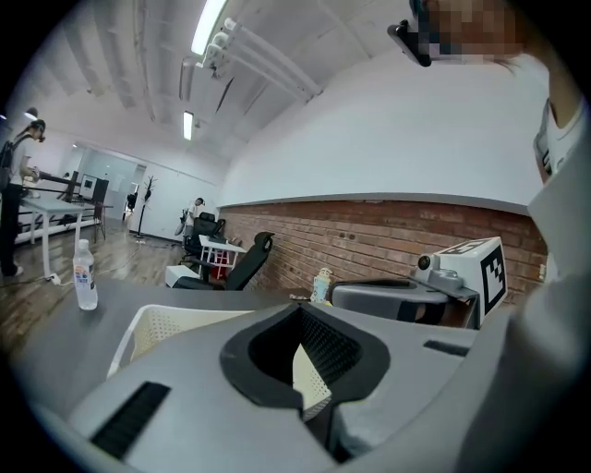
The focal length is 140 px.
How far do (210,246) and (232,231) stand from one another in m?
1.09

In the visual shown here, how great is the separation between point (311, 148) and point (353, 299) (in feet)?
4.21

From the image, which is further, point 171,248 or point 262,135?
point 171,248

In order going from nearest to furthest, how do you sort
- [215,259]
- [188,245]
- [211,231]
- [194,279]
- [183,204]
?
[194,279] → [215,259] → [188,245] → [211,231] → [183,204]

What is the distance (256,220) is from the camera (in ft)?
6.22

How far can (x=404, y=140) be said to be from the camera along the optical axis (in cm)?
54.7

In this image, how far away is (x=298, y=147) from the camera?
1.25 metres

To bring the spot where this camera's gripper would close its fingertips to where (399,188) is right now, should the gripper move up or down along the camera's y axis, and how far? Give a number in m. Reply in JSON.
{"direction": "up", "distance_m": 0.269}

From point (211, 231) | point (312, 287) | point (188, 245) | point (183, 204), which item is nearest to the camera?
point (312, 287)

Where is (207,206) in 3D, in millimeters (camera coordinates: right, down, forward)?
(-2905, -927, 4052)

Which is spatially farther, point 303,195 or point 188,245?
point 188,245

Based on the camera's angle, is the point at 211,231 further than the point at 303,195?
Yes

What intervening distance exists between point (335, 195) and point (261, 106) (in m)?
2.45

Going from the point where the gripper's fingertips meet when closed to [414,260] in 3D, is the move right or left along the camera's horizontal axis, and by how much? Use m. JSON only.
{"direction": "right", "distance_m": 0.562}

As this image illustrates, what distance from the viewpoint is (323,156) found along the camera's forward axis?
97.0 centimetres

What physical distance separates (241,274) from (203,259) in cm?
154.1

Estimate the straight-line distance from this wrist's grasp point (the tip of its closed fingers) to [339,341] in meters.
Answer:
0.05

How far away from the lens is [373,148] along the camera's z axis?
0.68 m

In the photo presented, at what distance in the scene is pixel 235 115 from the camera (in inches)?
87.53

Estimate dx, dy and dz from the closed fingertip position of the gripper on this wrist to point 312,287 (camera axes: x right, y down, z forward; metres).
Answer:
(0.107, 0.331, 0.865)

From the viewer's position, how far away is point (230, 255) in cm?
206.7

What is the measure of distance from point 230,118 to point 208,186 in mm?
2371

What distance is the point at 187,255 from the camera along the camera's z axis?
271.6 cm

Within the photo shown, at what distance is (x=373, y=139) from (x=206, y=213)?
3237 millimetres

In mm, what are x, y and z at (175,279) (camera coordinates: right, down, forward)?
(-1571, 580, 1441)

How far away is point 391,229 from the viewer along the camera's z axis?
0.67 meters

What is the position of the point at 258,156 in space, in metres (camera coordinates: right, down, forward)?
(-0.642, -1.304, 2.104)
